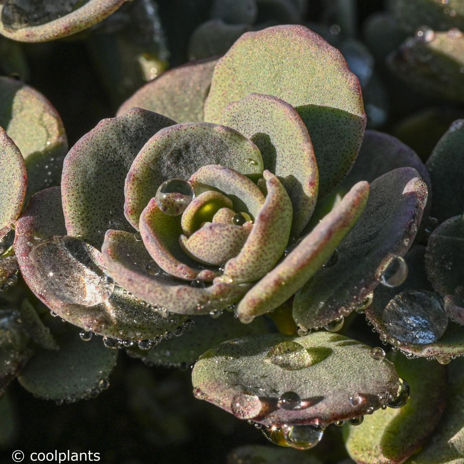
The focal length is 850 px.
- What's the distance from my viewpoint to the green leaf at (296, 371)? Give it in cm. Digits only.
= 7.9
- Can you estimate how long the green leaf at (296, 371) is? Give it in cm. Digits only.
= 1.9
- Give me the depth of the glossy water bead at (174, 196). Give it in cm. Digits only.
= 7.8
